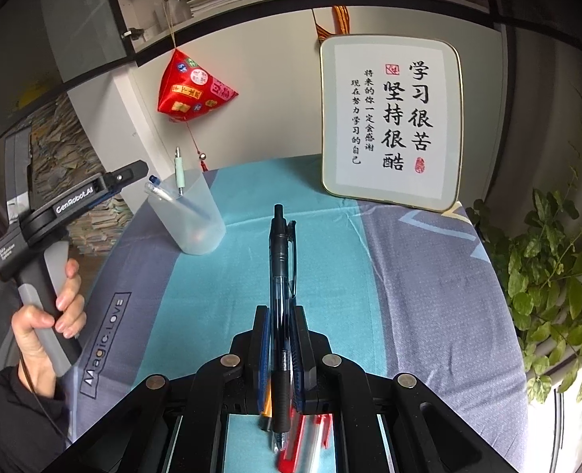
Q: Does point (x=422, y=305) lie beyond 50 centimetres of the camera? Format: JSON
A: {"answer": false}
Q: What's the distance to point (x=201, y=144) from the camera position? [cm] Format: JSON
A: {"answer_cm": 67.2}
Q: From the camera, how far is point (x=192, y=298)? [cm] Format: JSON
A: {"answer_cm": 26.8}
